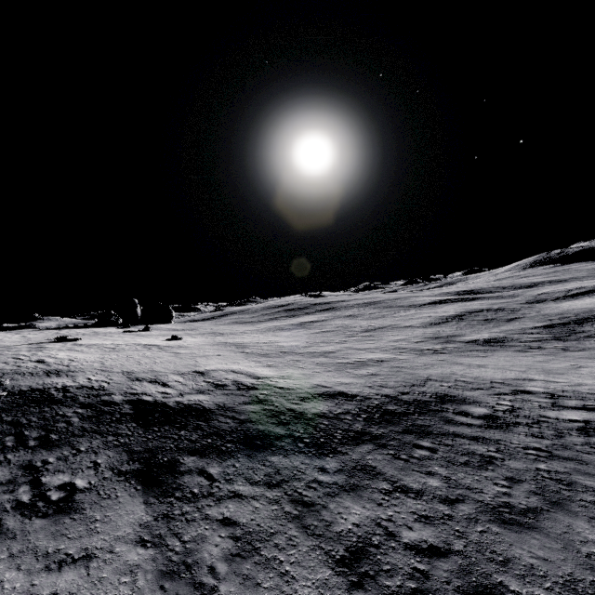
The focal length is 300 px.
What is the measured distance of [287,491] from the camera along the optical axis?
10.2 metres

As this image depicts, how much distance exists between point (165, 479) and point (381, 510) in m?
7.61

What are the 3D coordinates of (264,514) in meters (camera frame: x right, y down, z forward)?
(-1.02, 6.71, 9.20)

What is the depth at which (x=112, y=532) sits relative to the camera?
8.66 meters

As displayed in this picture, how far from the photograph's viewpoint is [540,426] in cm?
1253

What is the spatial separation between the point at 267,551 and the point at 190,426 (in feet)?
26.1

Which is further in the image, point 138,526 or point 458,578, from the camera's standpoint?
point 138,526

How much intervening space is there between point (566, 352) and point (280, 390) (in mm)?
21137

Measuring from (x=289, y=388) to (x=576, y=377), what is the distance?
1674cm

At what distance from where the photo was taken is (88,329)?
2240 inches

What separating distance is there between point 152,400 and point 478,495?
1610cm

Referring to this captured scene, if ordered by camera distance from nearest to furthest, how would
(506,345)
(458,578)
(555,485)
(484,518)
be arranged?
(458,578)
(484,518)
(555,485)
(506,345)

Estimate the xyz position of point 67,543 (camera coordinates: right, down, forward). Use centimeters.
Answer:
(-639, 683, 827)

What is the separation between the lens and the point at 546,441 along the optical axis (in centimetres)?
1150

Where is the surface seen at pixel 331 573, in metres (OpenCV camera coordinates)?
(0.83, 6.77, 7.30)

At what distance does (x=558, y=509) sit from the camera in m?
8.43

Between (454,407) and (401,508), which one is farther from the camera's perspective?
(454,407)

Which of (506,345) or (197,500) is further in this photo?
(506,345)

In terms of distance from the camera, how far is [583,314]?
32.6 m

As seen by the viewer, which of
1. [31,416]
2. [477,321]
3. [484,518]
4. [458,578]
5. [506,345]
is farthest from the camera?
[477,321]

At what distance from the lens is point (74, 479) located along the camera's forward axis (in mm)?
10688

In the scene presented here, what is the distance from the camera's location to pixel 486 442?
11.9 m

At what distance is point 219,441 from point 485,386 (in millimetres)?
14973
